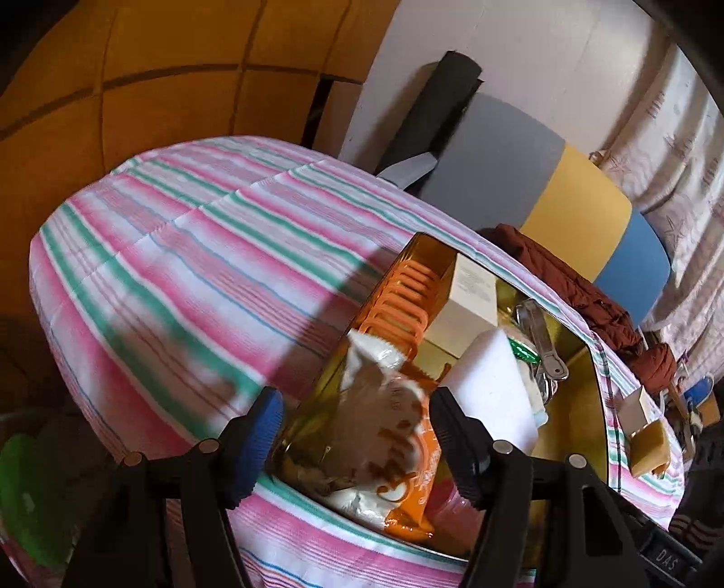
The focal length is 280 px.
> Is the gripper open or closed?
It's open
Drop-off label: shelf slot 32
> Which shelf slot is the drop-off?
Slot 32
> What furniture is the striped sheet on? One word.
Bed
> Quick check: how far is the surface at <559, 156> from the surface at <273, 223>?
Approximately 96.9 centimeters.
> What is the Euclidean distance between the shiny gold tray near <584, 407> and the spot near <521, 172>?
approx 82.9 centimeters
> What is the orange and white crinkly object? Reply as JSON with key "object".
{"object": "plastic packet"}
> If I'm looking through this camera, how far away is the shiny gold tray near <584, 407>?
21.8 centimeters or so.
> For the surface at <258, 171> and the surface at <559, 156>, which is farther from the camera?
That's the surface at <559, 156>.
